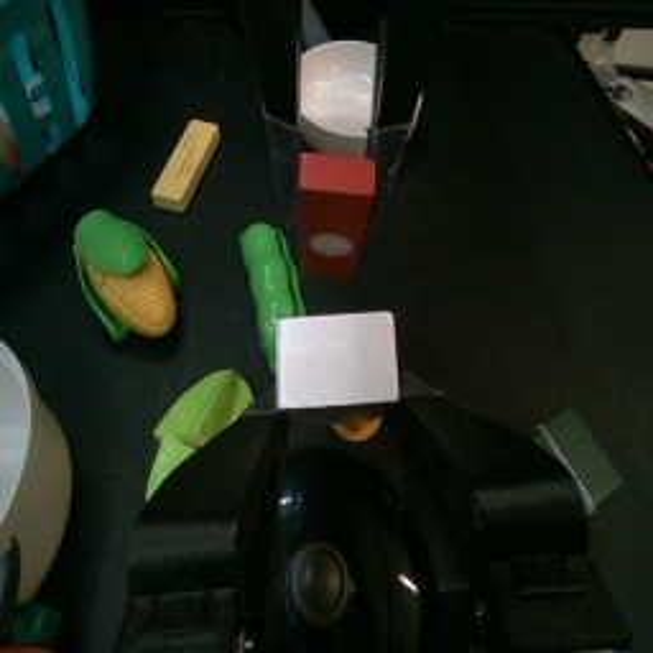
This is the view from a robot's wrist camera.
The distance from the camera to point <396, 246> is 12.0in.
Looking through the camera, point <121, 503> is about 8.5in away.
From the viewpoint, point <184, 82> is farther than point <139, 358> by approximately 5.2in.
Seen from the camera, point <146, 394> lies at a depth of 9.6in.
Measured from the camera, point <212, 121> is 14.3in away.
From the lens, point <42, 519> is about 7.0in away.
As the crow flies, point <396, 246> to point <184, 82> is 9.7in.
